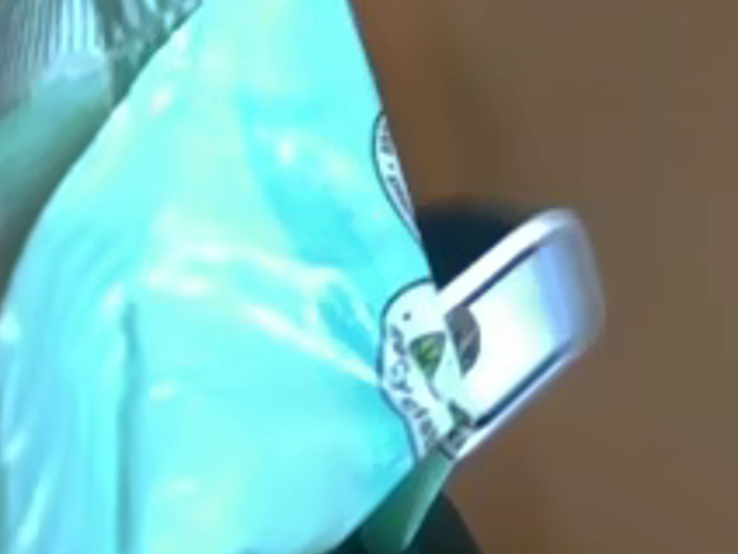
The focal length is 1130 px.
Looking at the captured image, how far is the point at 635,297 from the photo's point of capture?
602 millimetres

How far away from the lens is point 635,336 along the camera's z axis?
2.028 ft

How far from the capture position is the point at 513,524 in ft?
2.368

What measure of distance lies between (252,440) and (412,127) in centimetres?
50.6

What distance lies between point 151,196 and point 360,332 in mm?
18

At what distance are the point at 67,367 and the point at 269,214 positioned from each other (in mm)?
17

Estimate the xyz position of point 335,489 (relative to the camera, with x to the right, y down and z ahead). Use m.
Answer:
(-0.002, 0.015, 0.081)

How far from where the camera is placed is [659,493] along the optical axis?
68.4cm

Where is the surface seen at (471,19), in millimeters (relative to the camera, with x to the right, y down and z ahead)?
(51, -128, 552)

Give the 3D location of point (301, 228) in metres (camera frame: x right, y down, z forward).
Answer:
(-0.005, -0.004, 0.081)

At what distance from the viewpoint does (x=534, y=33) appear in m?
0.536

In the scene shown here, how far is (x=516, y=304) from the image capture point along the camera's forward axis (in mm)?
520

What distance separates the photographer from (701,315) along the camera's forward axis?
58.4 centimetres

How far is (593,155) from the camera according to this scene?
56.0cm

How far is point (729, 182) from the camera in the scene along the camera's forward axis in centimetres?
52.5
